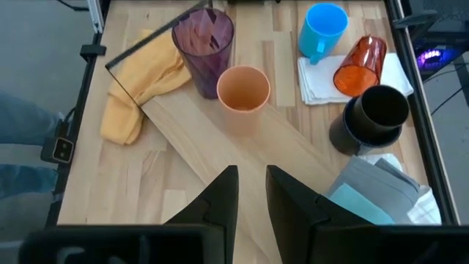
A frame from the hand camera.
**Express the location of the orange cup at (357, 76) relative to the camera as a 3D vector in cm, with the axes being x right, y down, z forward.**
(25.9, -11.8, 49.0)

